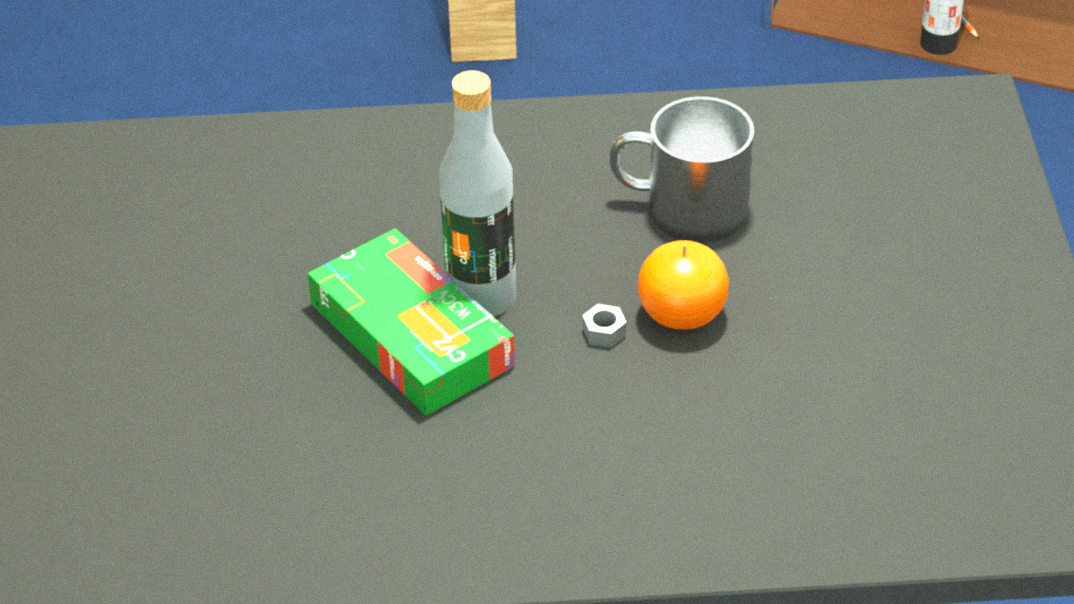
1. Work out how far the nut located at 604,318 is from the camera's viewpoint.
1.94 meters.
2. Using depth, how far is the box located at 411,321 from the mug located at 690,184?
0.27 meters.
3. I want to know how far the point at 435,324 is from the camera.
1.90 meters.
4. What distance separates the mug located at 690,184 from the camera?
1.97 meters.
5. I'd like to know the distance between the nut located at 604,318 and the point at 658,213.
0.13 meters.
